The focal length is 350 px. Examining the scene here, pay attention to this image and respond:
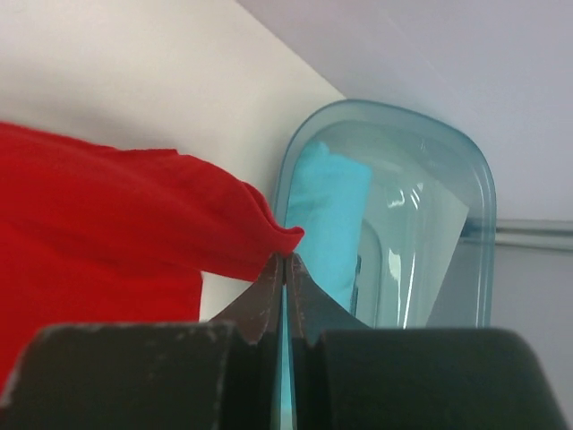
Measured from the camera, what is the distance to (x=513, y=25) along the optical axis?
0.20m

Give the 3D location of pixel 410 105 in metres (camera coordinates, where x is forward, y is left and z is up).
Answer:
(0.314, -0.110, 0.105)

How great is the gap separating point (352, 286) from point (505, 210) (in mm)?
238

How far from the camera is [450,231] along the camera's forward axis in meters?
0.42

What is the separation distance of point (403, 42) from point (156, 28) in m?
0.19

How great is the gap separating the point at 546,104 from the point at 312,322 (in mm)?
266

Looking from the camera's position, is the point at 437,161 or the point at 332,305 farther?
the point at 437,161

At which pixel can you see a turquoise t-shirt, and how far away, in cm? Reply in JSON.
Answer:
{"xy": [332, 205], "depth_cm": 28.3}

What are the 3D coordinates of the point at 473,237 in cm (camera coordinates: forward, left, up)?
(43.4, -23.1, -2.2)

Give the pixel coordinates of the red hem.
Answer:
[277, 238]

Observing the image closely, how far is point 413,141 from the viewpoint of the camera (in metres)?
0.32

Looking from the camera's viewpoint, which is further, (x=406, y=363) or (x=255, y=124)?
(x=255, y=124)

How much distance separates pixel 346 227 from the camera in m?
0.29

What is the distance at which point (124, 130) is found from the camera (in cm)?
25.9

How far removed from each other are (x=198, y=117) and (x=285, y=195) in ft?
0.33

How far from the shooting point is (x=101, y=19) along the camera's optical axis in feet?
0.81

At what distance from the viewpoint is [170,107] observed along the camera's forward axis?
275 mm

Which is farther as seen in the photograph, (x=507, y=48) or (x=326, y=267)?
(x=326, y=267)

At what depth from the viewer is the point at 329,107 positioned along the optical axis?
0.26 metres
